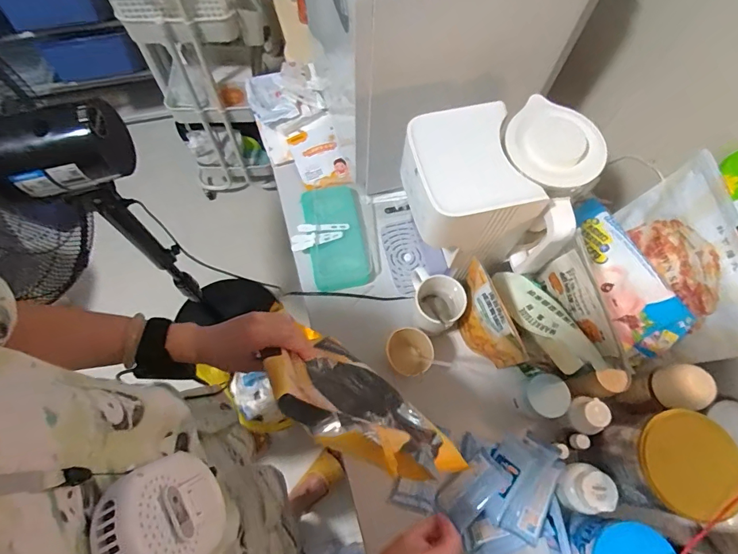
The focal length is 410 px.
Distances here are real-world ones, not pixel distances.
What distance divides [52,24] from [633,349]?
5.428ft

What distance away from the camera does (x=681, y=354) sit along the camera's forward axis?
1.921 ft

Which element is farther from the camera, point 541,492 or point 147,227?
point 147,227

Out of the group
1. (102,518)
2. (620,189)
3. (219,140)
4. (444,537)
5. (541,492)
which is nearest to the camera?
(102,518)

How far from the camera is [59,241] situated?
2.291 ft

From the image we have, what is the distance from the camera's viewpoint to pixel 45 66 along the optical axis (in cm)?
128.5

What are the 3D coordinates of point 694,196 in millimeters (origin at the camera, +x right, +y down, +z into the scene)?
(449, -111, 568)

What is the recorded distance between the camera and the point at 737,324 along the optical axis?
1.704 feet

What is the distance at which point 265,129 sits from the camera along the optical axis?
2.767ft

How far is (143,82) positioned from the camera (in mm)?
1496

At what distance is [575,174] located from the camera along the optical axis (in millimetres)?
521

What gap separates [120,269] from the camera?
4.367 feet

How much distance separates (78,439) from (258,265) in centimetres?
165.6

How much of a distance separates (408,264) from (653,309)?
1.245ft

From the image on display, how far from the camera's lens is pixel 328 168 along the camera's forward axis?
2.730ft

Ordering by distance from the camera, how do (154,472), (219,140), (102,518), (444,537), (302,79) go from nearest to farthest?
(102,518), (154,472), (444,537), (302,79), (219,140)

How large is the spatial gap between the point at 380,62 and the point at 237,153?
1.023 metres

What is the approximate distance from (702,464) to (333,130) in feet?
2.627

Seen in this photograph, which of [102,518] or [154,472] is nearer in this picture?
[102,518]

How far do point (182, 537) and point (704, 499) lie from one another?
1.882 feet

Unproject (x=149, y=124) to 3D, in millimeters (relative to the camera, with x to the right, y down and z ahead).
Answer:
(-864, -600, 1615)

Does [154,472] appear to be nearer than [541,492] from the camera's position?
Yes

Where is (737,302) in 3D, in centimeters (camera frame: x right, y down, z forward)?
(46.4, 3.2, 51.7)
